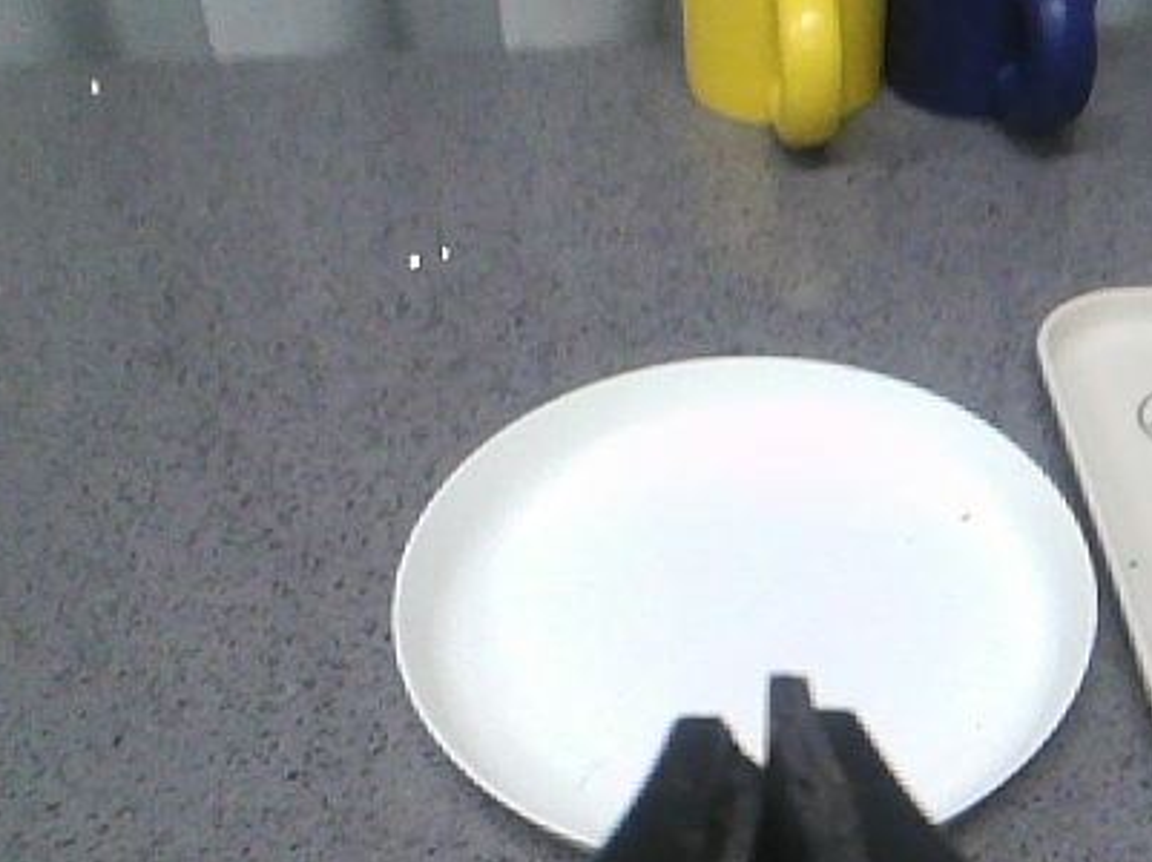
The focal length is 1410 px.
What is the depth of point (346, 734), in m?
0.36
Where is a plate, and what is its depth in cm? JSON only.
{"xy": [688, 533], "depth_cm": 41.5}
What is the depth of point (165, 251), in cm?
54.0
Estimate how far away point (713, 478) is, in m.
0.43
